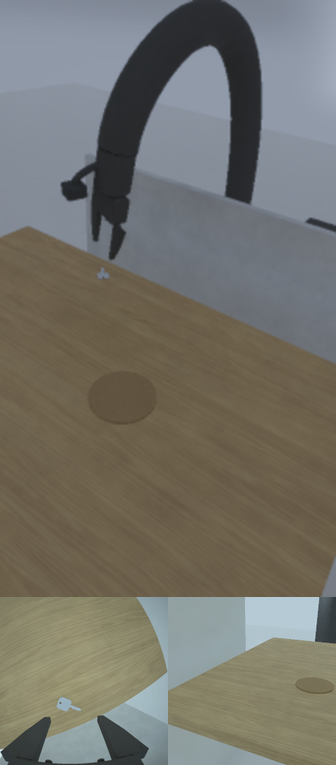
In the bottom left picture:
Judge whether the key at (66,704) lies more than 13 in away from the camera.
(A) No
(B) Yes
A
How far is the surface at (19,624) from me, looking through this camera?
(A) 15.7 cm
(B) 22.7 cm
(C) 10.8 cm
A
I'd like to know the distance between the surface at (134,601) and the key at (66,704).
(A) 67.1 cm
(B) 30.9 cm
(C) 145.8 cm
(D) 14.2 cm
B
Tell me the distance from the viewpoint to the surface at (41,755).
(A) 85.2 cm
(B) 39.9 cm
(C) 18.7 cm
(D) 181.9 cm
B
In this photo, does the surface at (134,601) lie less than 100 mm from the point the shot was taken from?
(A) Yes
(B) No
B
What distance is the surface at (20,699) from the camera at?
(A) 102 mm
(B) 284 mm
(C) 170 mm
C
